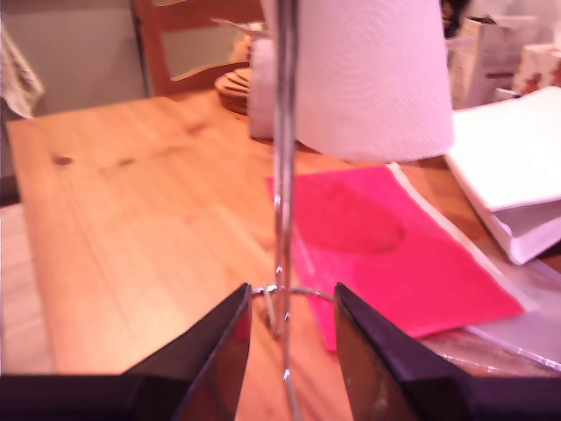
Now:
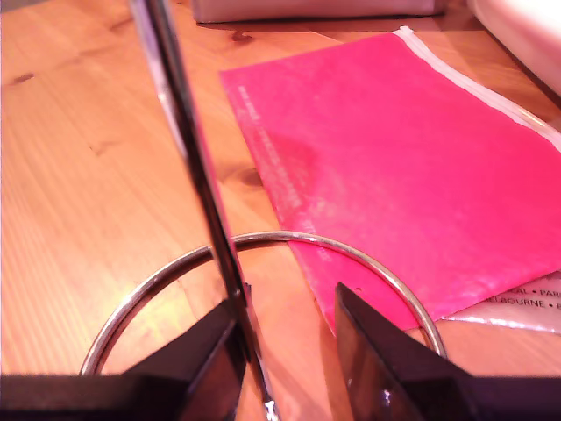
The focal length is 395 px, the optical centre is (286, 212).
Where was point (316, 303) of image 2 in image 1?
[318, 329]
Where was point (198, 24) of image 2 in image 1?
[252, 138]
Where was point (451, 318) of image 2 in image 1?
hidden
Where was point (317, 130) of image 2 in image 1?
[329, 227]
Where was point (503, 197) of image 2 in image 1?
[436, 284]
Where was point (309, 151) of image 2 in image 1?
[322, 240]
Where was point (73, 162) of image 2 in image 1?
[169, 228]
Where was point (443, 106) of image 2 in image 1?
[411, 222]
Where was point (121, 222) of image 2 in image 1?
[203, 269]
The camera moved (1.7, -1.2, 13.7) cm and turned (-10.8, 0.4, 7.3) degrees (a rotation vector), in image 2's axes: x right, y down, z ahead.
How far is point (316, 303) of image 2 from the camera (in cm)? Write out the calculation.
Same point in image 1: (318, 329)
Lens distortion: small
Corrected for the turn = (318, 329) rotated by (10.8, -0.4, -7.3) degrees = (324, 247)
Disparity in y = 247 - 303 = -56 px
Pixels from centre = 247 - 212 = 35 px
Depth = (focal length · move down - pixels from centre · move ahead) / disparity = (395 · (-1.2) - 35 · 13.7) / (-56) = (-474 - 479.5) / (-56) = -953.5 / (-56) = 17.0 cm
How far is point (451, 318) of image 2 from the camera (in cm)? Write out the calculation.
Same point in image 1: hidden, so can't triangulate
Estimated depth ≈ 15.8 cm
